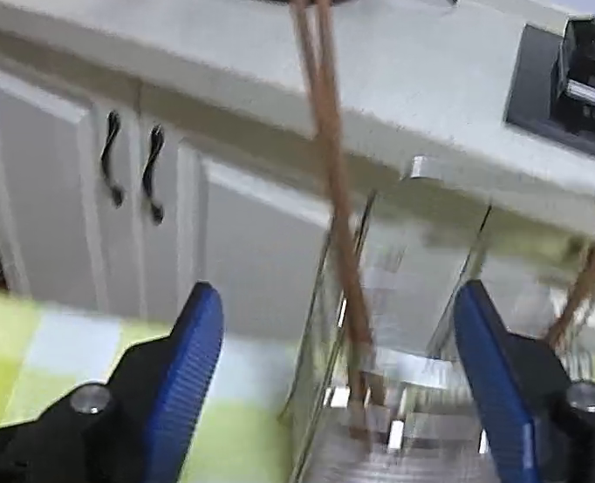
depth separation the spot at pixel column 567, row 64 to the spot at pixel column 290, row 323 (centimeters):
11.6
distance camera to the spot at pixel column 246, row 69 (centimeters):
46.5
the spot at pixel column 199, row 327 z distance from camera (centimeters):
11.2
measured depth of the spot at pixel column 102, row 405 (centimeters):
8.2
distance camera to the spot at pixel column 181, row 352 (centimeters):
10.1
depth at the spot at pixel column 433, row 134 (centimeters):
41.7
